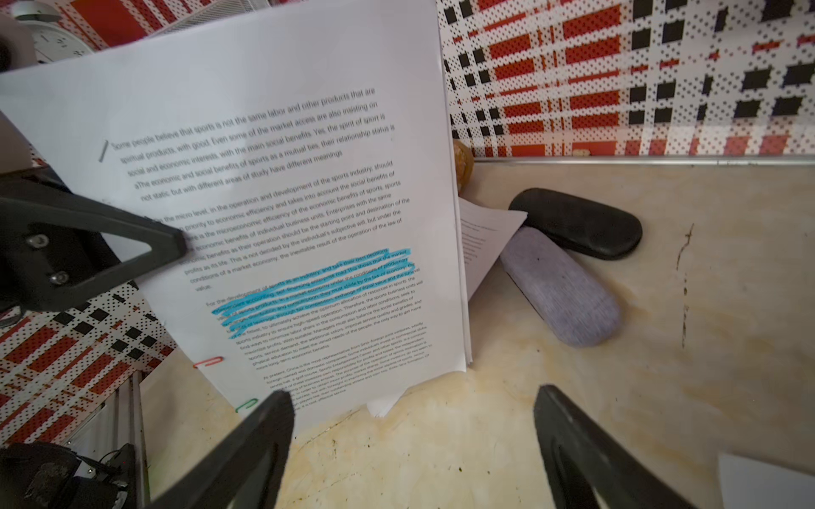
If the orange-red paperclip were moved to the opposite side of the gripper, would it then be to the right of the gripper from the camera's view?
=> yes
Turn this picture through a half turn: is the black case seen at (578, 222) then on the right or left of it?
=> left
